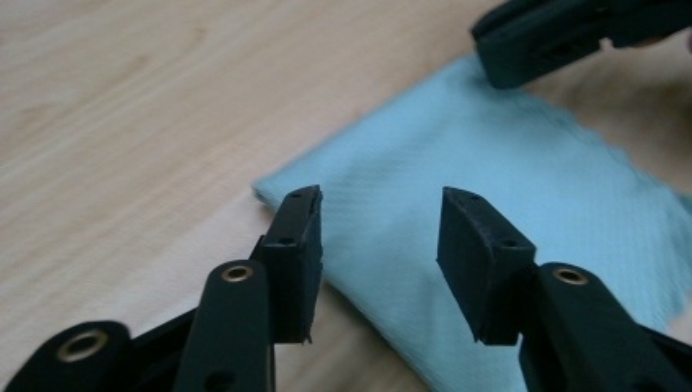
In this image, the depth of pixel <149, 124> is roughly 149 mm.
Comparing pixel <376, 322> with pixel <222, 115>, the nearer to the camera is pixel <376, 322>.
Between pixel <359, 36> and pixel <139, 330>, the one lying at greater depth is pixel <359, 36>.
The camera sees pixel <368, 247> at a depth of 105 mm.
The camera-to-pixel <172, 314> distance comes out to 110 mm.
